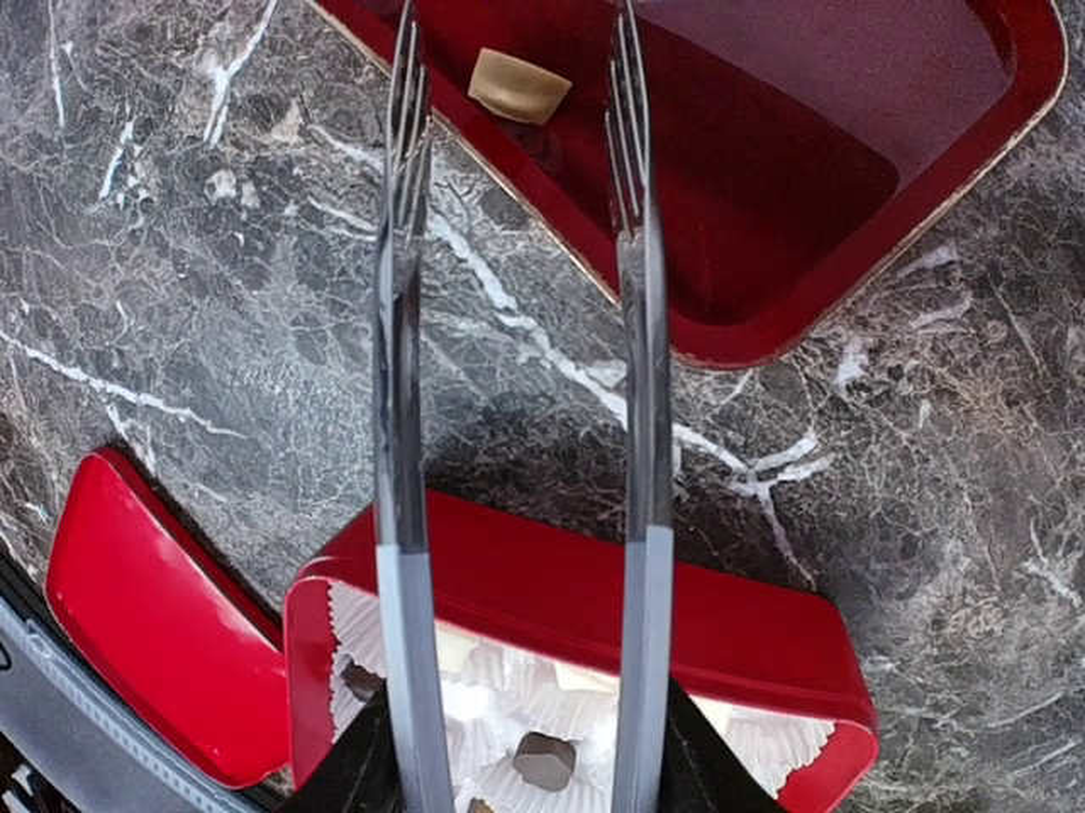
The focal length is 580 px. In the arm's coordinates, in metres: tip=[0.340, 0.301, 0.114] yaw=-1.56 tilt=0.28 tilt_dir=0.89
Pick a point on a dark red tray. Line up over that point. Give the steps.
Dark red tray: pixel (823, 127)
Going straight down, the gripper lands at: (594, 488)
Gap right in the image: about 0.065 m
Gap up in the image: about 0.114 m
Image right, in the arm's axes = (cos(yaw), sin(yaw)) = (cos(-1.56), sin(-1.56)) = (0.011, -1.000)
Image up, in the arm's axes = (-sin(yaw), cos(yaw)) = (1.000, 0.011)
Move = gap right * image right + gap up * image up = 0.065 * (0.011, -1.000) + 0.114 * (1.000, 0.011) = (0.115, -0.064) m
Goal = tip + move = (0.340, 0.301) + (0.115, -0.064) = (0.455, 0.237) m
Length of the move = sqrt(0.115^2 + (-0.064)^2) = 0.132 m
Lined up already (within 0.02 m)? 0.132 >= 0.02, so no
